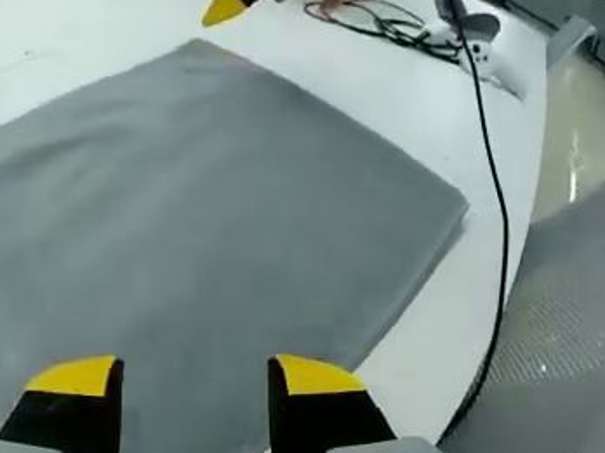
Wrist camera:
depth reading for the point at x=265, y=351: 195 millimeters
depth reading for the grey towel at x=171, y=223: 235 millimeters
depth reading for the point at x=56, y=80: 325 millimeters
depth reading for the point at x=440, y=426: 183 millimeters
